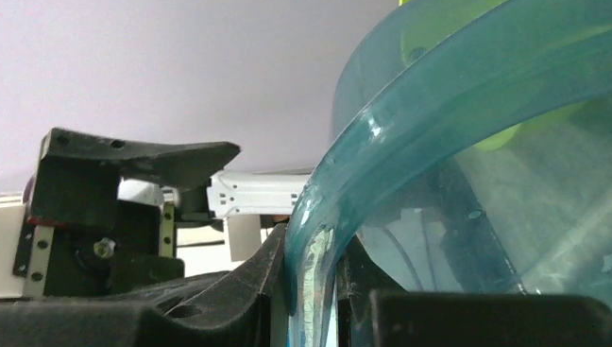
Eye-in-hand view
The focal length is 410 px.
What is the distance between point <48, 103> and point <17, 40>, measured point to point?
Options: 0.08 m | 0.12 m
Answer:
0.12 m
Looking at this photo, what's the depth of point <17, 40>?
Options: 0.33 m | 0.67 m | 1.37 m
Answer:
0.67 m
Which of point <268, 345> and point <48, 103> is the camera farther from?
Options: point <268, 345> | point <48, 103>
Answer:
point <48, 103>
distance from camera to point <61, 116>?
Options: 0.19 m | 0.78 m | 0.39 m
Answer:
0.78 m
Now determine: point <21, 259> or point <245, 147>, which is farther from the camera?
Options: point <21, 259> | point <245, 147>
Answer:
point <245, 147>
Say the depth of point <302, 275>.
Options: 0.03 m | 0.11 m | 0.05 m
Answer:
0.11 m
Between point <21, 259> and point <61, 116>, what's the distance?
Options: 0.32 m | 0.61 m | 0.17 m
Answer:
0.61 m
